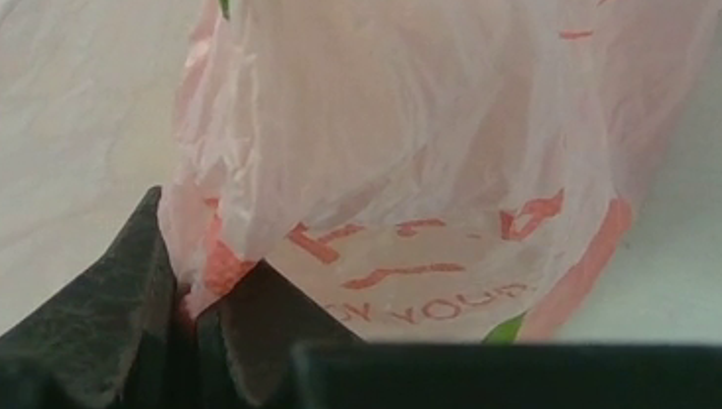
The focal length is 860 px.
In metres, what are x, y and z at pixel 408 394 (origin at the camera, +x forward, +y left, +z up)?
(0.035, -0.002, -0.007)

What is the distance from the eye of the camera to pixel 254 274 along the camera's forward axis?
102 millimetres

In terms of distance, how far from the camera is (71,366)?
0.074 meters

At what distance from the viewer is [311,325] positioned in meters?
0.089

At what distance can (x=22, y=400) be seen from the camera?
3.3 centimetres

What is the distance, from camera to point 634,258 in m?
0.297

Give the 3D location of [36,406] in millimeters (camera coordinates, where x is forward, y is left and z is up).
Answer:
(35, 13, -8)

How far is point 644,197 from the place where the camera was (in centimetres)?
29.4

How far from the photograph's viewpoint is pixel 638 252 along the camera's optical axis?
29.6cm

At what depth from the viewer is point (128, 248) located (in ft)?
0.360

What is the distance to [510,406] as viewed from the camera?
35 millimetres
